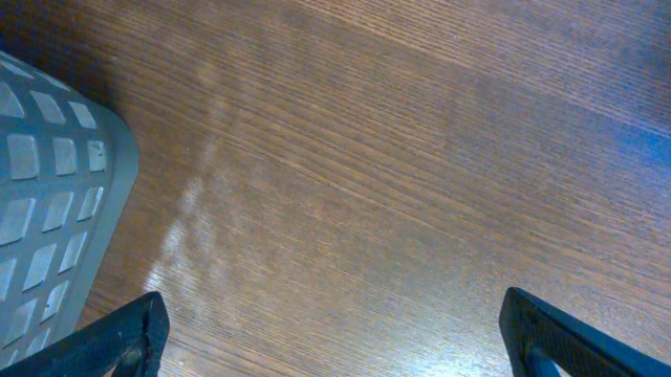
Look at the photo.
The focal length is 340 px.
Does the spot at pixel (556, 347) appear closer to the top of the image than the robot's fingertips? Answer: No.
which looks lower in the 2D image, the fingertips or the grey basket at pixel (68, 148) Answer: In the 2D image, the fingertips appear lower than the grey basket at pixel (68, 148).
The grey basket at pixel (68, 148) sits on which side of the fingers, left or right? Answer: Pretty sure it's left.
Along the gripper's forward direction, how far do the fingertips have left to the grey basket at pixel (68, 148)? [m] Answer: Close to 0.098 meters.
